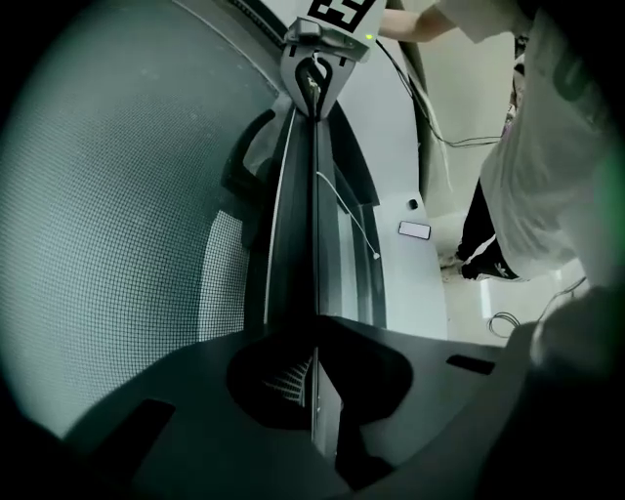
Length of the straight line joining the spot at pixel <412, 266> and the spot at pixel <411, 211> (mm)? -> about 309 mm
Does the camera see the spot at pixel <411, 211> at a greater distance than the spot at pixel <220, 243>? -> yes
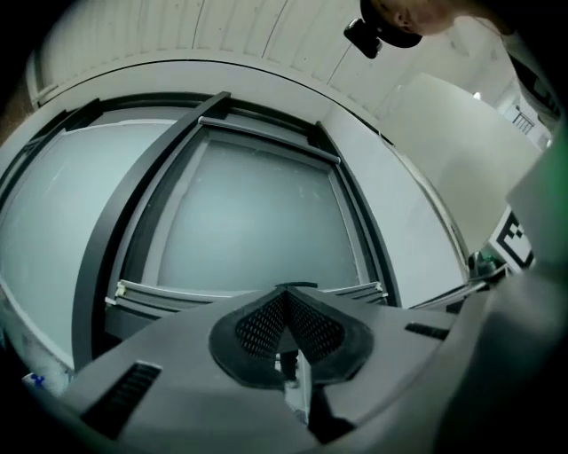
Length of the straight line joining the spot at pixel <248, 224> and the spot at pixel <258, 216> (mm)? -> about 50 mm
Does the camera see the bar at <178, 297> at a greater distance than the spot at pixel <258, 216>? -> no
